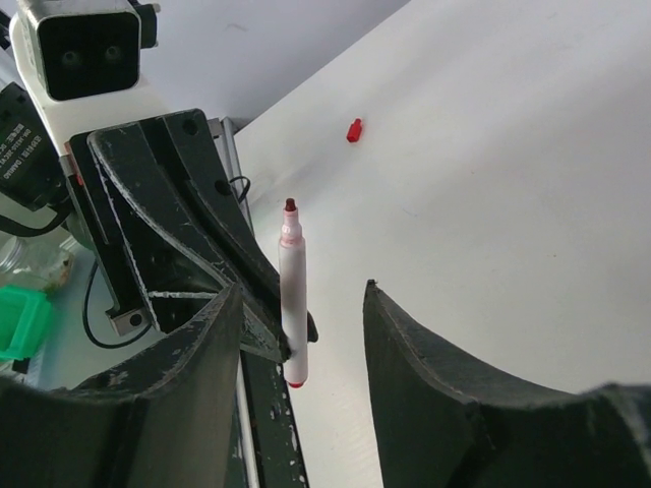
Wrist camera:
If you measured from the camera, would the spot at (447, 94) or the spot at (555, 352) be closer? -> The spot at (555, 352)
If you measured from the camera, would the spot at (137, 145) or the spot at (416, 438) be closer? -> The spot at (416, 438)
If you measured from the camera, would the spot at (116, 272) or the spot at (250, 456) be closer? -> The spot at (116, 272)
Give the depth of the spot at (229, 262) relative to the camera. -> 17.8cm
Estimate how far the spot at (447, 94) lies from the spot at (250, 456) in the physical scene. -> 46.6cm
